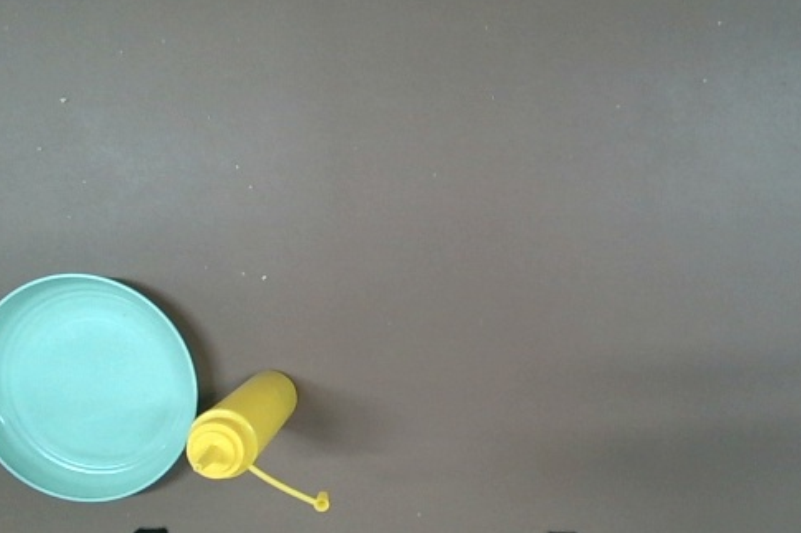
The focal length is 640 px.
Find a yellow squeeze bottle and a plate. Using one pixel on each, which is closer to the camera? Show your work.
Yellow squeeze bottle: at (235, 428), depth ≈ 41.3 cm
Plate: at (81, 382), depth ≈ 55.7 cm
Depths: 41.3 < 55.7
Answer: yellow squeeze bottle
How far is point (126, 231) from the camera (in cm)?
54.5
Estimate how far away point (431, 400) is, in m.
0.56
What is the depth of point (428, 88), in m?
0.52
